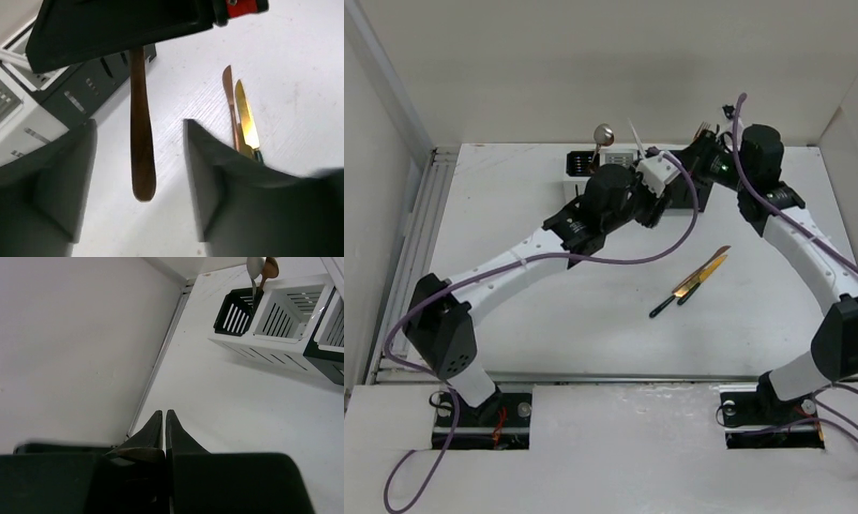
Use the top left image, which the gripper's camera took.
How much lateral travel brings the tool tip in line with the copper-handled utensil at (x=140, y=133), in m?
Right 0.002 metres
